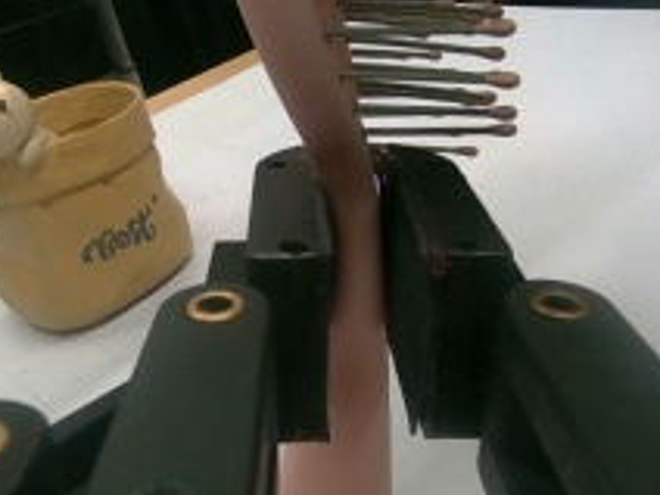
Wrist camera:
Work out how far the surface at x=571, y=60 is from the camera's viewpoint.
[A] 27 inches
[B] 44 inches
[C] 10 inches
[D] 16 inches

[D]

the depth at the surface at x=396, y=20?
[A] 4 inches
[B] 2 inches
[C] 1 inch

[A]

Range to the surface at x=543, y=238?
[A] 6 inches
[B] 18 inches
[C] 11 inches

[C]

